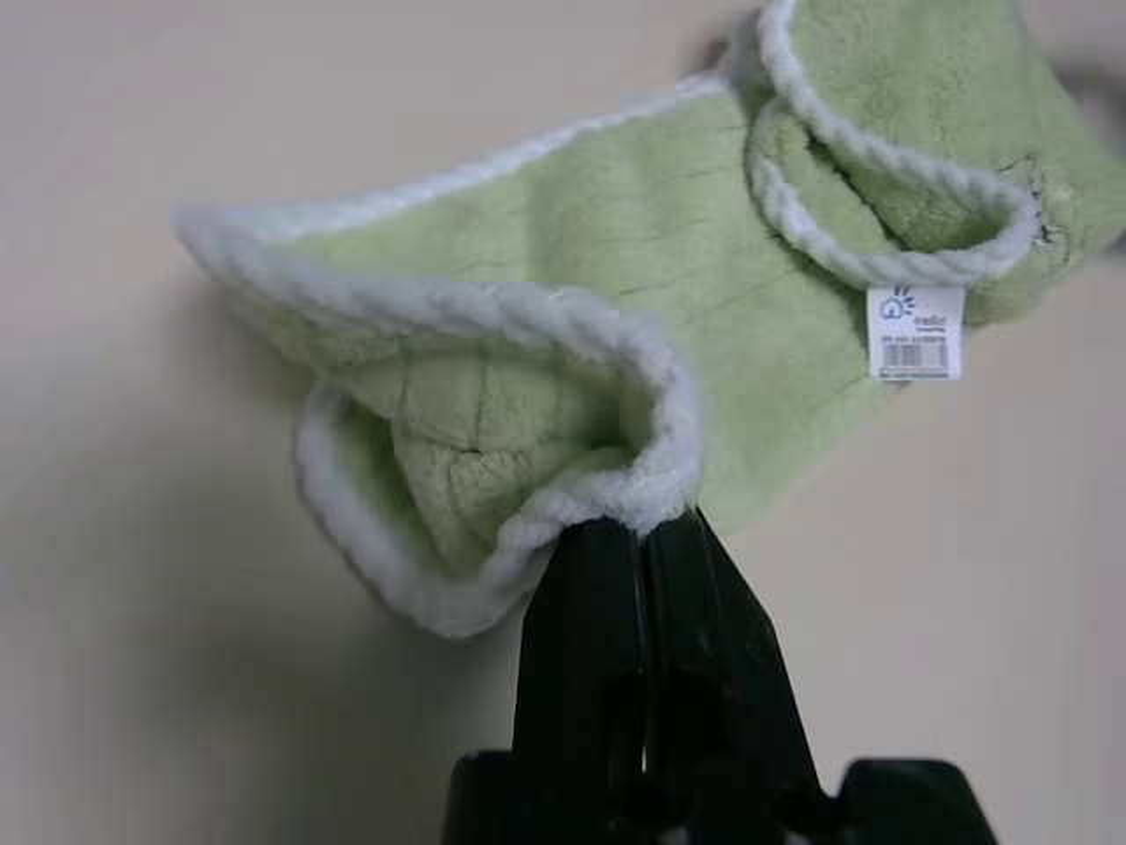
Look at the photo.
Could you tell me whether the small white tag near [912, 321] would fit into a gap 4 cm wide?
Yes.
